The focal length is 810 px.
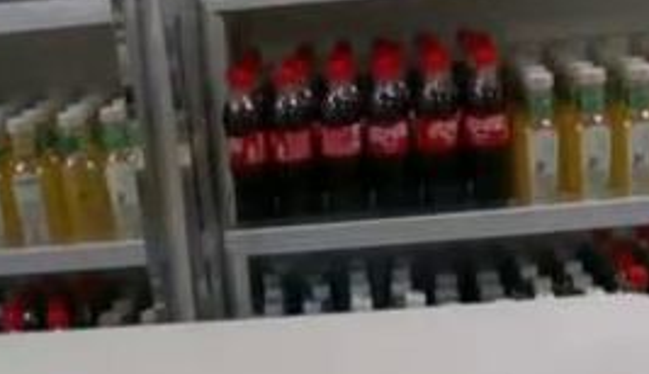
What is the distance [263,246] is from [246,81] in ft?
0.79

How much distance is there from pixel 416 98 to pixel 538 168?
0.20m

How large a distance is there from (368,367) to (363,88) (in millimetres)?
715

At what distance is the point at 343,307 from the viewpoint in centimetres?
129.5

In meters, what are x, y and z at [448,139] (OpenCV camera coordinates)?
(0.179, -0.066, 1.169)

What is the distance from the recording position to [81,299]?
134.0 cm

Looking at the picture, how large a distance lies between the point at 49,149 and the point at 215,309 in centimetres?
35.5

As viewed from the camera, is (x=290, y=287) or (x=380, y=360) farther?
(x=290, y=287)

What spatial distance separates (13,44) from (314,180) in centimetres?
64.7

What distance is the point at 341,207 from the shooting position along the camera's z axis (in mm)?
1208

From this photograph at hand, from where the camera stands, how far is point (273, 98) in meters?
1.20

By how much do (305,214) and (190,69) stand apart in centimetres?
26.9

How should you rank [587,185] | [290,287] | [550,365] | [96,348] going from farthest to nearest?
[290,287]
[587,185]
[96,348]
[550,365]

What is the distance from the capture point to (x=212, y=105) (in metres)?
1.22

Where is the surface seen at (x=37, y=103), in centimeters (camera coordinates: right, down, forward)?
(-48.1, -13.9, 136.8)

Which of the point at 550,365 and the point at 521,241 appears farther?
the point at 521,241

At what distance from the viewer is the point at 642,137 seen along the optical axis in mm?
1149

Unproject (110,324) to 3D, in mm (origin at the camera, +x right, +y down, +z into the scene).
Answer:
(-346, 223, 1294)

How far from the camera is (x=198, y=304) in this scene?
3.732 ft

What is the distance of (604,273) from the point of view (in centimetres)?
126.3

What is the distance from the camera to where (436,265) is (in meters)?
1.39

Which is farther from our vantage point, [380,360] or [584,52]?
[584,52]

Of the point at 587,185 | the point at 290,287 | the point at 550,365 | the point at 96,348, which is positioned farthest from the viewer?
the point at 290,287
